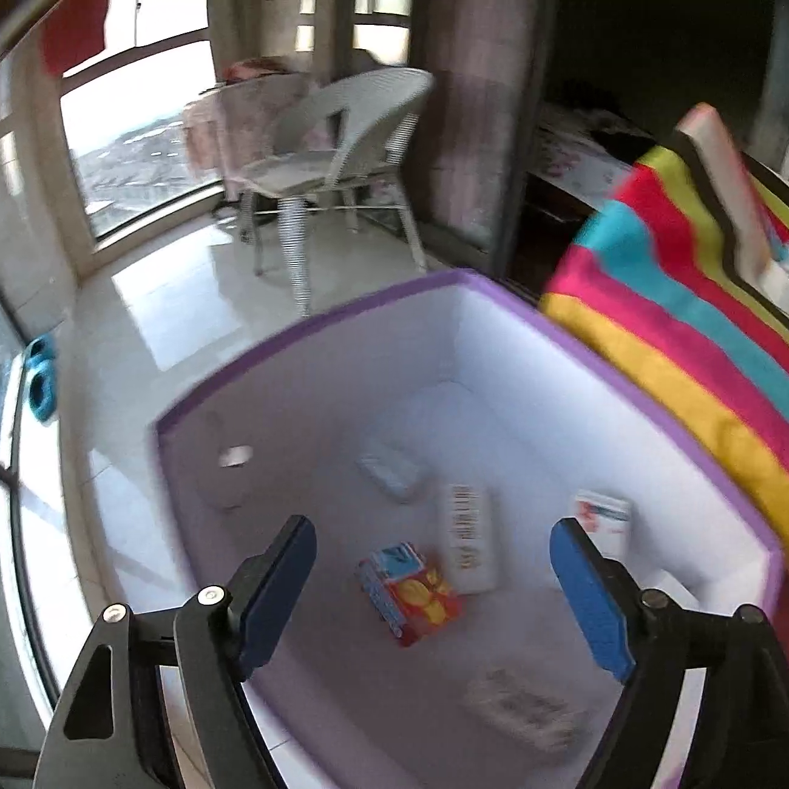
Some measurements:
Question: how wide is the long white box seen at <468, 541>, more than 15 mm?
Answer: yes

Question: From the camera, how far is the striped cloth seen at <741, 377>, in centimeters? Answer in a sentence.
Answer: The striped cloth seen at <741, 377> appears at a camera distance of 16.7 cm.

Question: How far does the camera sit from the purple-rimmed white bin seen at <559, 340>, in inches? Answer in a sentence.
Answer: The camera sees the purple-rimmed white bin seen at <559, 340> at a depth of 8.8 in.

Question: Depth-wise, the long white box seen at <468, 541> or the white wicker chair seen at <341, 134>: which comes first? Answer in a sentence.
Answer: Looking at the long white box seen at <468, 541> and the white wicker chair seen at <341, 134>, what sits nearer the lens is the long white box.

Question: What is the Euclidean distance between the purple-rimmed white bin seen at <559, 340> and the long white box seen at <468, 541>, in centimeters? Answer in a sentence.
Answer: Between the purple-rimmed white bin seen at <559, 340> and the long white box seen at <468, 541>, the distance is 14.1 cm.

